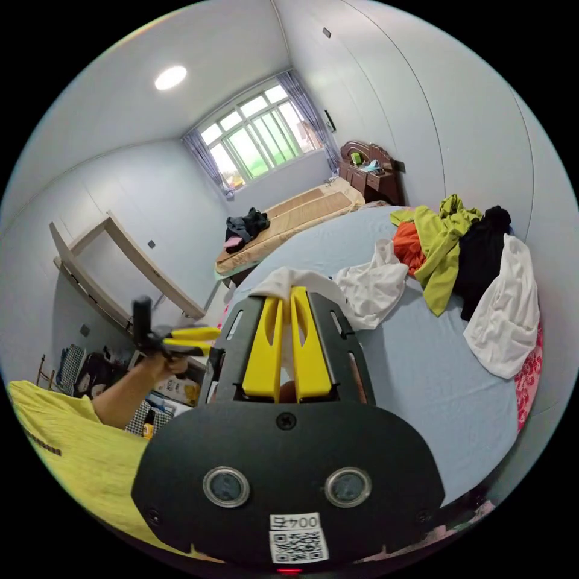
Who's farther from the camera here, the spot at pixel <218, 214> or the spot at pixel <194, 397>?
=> The spot at pixel <218, 214> is deeper.
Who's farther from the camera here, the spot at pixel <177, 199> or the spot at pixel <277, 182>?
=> The spot at pixel <277, 182> is deeper.
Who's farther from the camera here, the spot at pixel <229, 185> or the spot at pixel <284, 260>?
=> The spot at pixel <229, 185> is deeper.
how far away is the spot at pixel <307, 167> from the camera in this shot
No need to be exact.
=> Estimated at 14ft.
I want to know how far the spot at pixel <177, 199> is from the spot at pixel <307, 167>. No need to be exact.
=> Straight line: 13ft.
